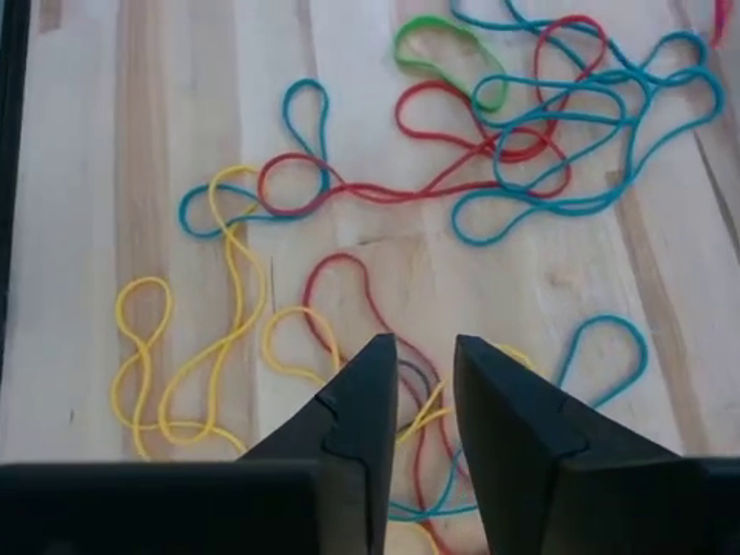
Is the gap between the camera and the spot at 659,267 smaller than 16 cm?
No.
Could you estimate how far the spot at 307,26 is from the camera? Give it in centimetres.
About 28.6 cm.
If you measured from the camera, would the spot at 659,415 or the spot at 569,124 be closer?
The spot at 659,415.
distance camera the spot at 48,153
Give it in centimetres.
About 29.8 cm.
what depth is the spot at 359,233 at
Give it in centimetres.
About 24.7 cm.
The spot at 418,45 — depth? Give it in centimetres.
About 26.8 cm.
